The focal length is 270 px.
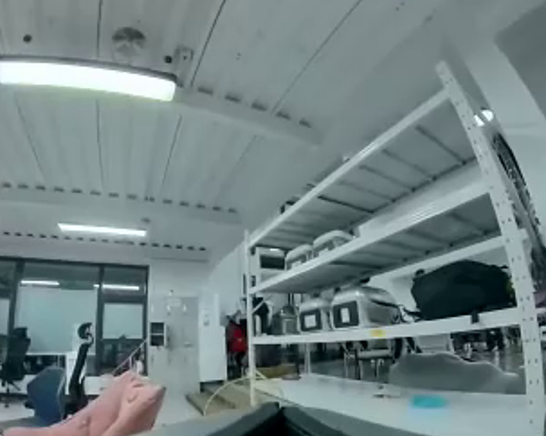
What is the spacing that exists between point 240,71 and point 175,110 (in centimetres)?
57.0

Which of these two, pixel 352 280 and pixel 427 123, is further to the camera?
pixel 352 280

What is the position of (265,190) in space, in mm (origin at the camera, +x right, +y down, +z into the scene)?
(-95, -371, 3606)

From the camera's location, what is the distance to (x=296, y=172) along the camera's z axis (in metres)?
3.264

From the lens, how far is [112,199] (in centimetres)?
337.9

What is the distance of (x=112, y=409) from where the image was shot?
90.2 centimetres

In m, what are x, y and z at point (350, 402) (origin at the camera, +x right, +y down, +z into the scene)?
(0.425, 0.973, 1.202)

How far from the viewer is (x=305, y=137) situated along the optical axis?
2.506 metres

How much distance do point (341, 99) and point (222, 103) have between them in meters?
0.984

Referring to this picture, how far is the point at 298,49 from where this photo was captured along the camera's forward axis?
6.009 ft

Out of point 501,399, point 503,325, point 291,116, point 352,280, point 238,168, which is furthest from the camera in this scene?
point 238,168

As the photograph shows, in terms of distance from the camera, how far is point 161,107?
2054 millimetres

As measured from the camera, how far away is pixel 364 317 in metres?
1.328

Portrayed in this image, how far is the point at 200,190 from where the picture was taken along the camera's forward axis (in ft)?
11.453

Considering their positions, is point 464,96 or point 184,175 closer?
point 464,96

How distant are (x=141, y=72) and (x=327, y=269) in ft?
5.393

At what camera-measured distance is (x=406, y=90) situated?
213.7 cm

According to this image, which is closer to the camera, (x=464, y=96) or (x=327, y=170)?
(x=464, y=96)

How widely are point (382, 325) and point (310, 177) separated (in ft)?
7.615

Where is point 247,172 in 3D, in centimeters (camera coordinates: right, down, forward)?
(-29.3, -54.3, 321.1)

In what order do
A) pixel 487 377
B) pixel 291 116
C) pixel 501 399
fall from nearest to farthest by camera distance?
pixel 501 399
pixel 487 377
pixel 291 116

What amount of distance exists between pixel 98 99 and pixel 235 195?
2043 mm

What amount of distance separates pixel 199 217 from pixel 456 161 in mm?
3291
